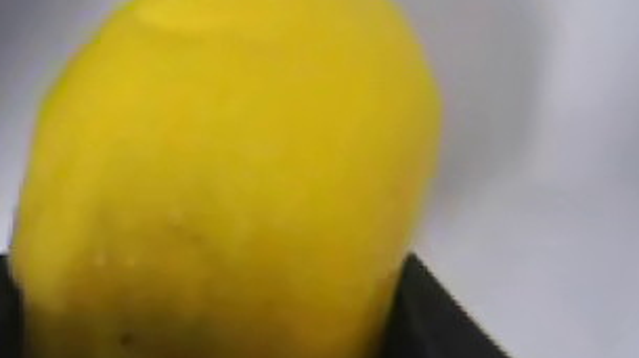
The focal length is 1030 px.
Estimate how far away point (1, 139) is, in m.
0.181
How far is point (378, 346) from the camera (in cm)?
10.4
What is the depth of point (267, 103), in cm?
10.7
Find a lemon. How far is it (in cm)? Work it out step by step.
Location: (235, 149)
Edge pixels: (24, 184), (394, 284)
Size in the image = sqrt((394 - 24)^2 + (284 - 184)^2) = 383 px
True size: about 4.1 cm
Depth = focal length * true size / size in the image = 1030 * 4.1 / 383 = 11.0 cm
